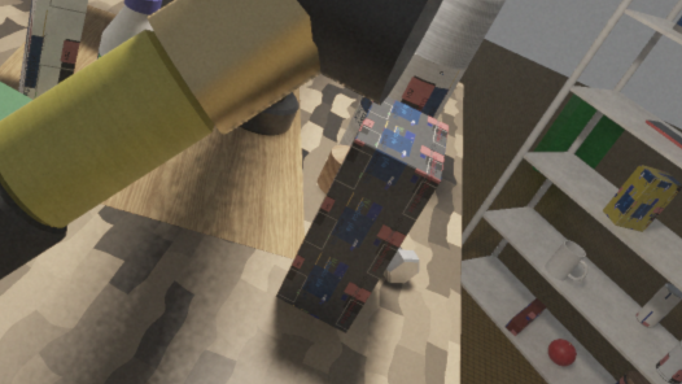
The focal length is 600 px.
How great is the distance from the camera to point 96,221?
1.542 feet

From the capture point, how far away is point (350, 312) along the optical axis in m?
0.479

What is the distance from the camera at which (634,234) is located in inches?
66.92

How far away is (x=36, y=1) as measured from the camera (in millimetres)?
444

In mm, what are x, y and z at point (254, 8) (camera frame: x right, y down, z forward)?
(-30, -63, 204)

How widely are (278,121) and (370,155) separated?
28.5 cm

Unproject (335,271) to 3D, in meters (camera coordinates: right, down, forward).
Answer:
(-0.005, 0.060, 0.464)

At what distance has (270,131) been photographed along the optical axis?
0.682 m

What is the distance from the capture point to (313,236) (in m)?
0.454

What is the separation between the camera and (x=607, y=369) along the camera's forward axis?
6.616 ft

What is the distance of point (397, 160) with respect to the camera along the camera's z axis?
1.344 ft

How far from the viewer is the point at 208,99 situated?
0.685 ft

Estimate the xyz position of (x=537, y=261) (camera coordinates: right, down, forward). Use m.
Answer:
(0.576, 0.203, 1.864)

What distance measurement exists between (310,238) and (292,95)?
30.4 centimetres
